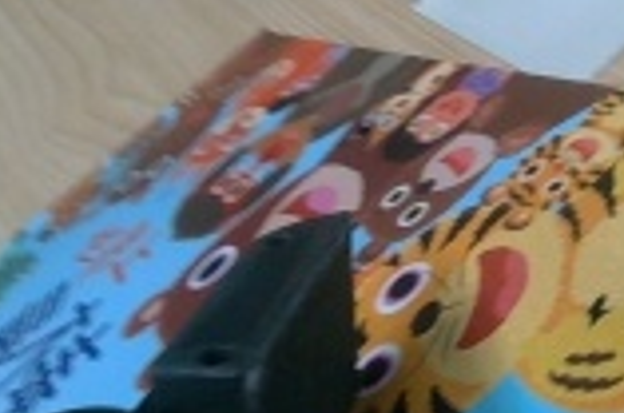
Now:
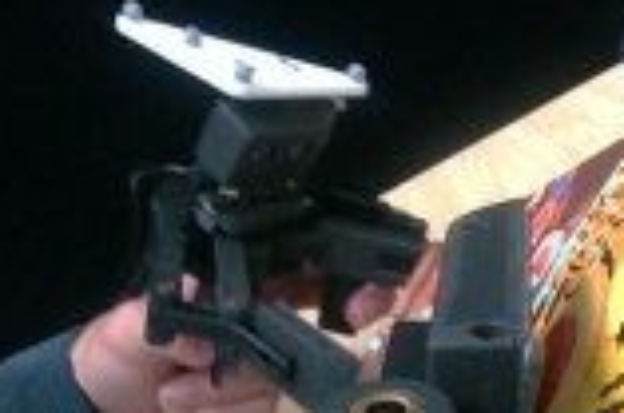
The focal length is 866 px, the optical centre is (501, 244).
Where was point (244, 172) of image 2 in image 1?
out of view
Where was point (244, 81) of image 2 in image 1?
out of view
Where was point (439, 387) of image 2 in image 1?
on the gripper
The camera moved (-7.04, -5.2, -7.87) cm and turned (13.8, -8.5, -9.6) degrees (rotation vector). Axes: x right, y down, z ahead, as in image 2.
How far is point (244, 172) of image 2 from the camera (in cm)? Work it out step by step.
Match in image 1: out of view, so can't triangulate
Estimated depth ≈ 31.6 cm
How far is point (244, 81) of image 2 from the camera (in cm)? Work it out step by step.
Match in image 1: out of view, so can't triangulate
Estimated depth ≈ 29.6 cm
